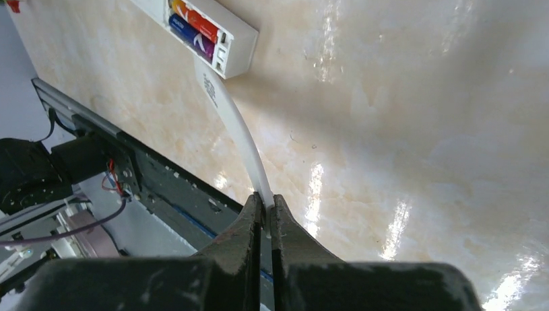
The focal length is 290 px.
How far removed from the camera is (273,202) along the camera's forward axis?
5.00 inches

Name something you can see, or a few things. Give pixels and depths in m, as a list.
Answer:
- thin white cover (236, 126): 0.157 m

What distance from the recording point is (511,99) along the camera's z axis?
0.11m

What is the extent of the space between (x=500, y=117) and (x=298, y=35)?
103 mm

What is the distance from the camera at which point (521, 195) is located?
123 mm

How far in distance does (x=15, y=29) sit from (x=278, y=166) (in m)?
0.66

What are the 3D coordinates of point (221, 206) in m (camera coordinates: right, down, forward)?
(-0.055, 0.053, 0.301)

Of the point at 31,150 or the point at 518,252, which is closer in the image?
the point at 518,252

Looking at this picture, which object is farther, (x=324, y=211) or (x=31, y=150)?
(x=31, y=150)

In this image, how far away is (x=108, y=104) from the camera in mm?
391

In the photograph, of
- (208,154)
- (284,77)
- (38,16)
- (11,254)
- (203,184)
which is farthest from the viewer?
(11,254)

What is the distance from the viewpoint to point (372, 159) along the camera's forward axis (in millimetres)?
163

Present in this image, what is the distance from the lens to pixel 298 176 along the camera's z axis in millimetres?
209

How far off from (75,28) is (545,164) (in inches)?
17.78

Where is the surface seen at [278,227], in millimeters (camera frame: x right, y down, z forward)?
(1, 24, 98)

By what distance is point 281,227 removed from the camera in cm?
9.7

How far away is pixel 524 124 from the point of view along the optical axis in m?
0.11

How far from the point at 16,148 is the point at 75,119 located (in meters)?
0.12
